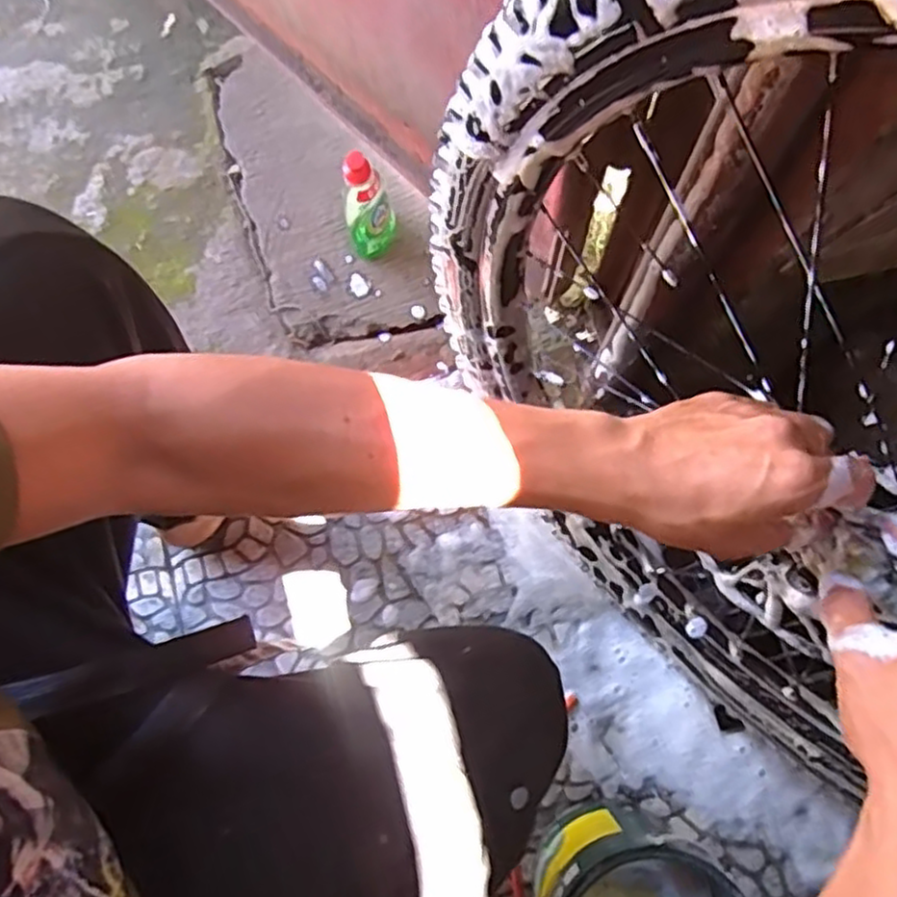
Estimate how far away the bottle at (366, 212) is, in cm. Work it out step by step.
Edges: (353, 150), (380, 257)
True size ≈ 13.2 cm
Size in the image = √((380 − 353)² + (257 − 150)²) = 110 px
Focal length ≈ 710 px
Depth = focal length × true size / size in the image = 710 × 13.2 / 110 = 85.2 cm
